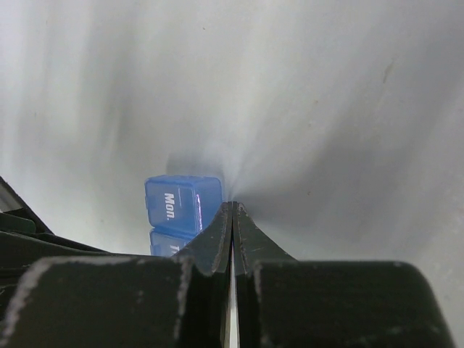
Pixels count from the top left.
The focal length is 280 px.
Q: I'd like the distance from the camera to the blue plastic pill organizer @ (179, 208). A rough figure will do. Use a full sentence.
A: In this image, the depth of the blue plastic pill organizer @ (179, 208) is roughly 15 cm.
